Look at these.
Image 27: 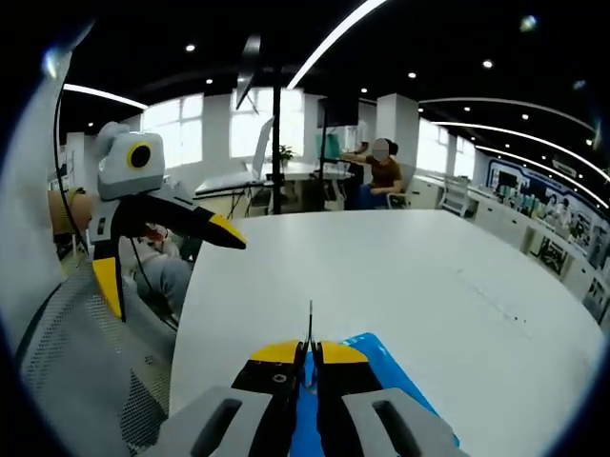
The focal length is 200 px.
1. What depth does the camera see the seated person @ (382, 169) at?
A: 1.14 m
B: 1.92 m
B
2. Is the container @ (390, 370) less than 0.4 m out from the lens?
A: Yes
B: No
A
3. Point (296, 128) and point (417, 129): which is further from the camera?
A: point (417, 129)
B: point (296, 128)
B
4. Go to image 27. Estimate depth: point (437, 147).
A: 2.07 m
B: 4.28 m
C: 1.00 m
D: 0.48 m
B
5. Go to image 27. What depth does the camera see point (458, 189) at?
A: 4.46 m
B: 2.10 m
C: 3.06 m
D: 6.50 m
B
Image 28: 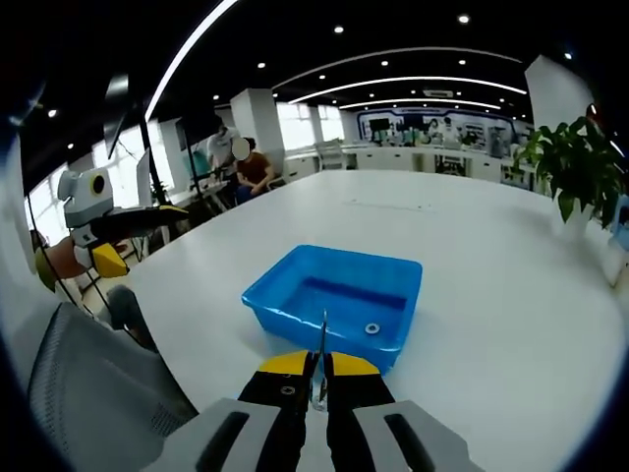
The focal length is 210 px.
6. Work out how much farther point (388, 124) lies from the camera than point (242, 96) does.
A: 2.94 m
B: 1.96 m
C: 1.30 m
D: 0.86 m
C
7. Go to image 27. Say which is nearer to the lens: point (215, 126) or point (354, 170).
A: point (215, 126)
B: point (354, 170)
B
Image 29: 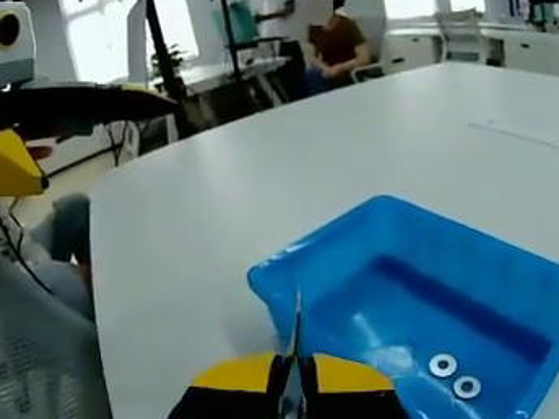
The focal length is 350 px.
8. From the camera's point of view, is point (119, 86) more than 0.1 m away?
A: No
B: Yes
B
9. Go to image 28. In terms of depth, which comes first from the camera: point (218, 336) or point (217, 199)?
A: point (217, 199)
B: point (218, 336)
B
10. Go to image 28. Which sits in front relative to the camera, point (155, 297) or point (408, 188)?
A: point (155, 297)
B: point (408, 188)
A
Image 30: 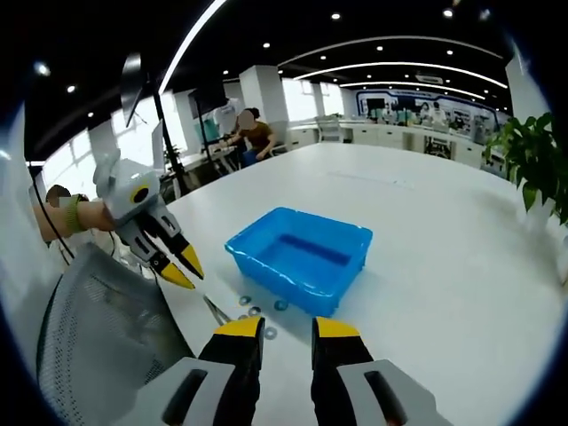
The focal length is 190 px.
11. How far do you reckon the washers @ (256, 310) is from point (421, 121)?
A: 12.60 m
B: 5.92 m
B
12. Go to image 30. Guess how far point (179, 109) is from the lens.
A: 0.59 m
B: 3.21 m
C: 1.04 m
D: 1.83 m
B
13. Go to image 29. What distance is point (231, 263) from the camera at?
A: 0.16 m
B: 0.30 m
B
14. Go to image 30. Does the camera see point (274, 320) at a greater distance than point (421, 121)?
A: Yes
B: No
B
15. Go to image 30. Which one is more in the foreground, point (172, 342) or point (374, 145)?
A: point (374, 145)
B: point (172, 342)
B
